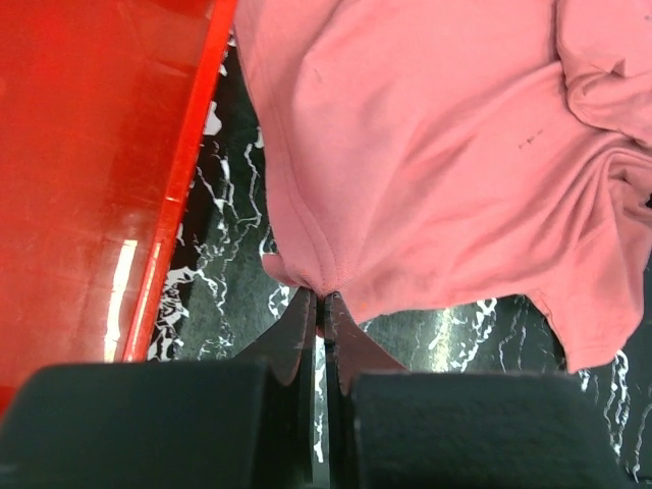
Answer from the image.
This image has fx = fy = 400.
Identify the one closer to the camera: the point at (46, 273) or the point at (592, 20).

The point at (46, 273).

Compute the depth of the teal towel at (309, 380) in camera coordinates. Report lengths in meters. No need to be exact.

I don't see any teal towel in this image.

